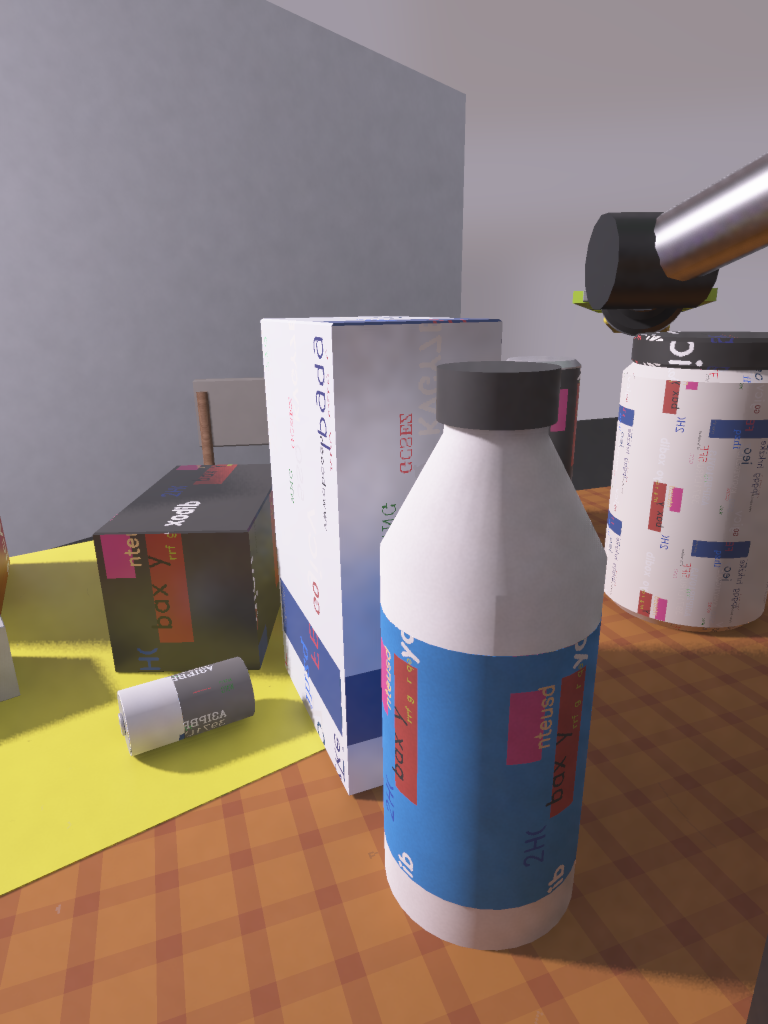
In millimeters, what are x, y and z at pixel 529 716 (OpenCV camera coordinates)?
(35, 49, 151)

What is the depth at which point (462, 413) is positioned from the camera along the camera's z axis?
0.479 feet

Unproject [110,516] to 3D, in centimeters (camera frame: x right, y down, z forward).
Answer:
(-131.9, 2.2, 303.1)

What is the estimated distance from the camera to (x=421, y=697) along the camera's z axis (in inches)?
6.19

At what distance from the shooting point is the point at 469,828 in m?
0.162

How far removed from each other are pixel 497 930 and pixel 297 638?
13.7 cm

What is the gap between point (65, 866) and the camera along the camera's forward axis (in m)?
0.202

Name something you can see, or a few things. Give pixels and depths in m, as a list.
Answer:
- box (192, 570): 0.291 m
- bottle (488, 664): 0.146 m

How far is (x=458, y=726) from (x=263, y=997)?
8.9 centimetres

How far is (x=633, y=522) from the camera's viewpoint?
34.0 cm

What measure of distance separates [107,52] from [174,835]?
3352 mm

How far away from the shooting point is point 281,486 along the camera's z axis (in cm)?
26.4

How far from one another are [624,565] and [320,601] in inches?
7.85

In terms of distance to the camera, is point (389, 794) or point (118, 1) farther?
point (118, 1)

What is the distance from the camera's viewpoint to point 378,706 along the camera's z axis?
22.2 centimetres

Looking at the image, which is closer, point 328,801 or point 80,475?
point 328,801

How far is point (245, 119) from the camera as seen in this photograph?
126.85 inches

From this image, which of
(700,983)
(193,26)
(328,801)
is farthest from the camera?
(193,26)
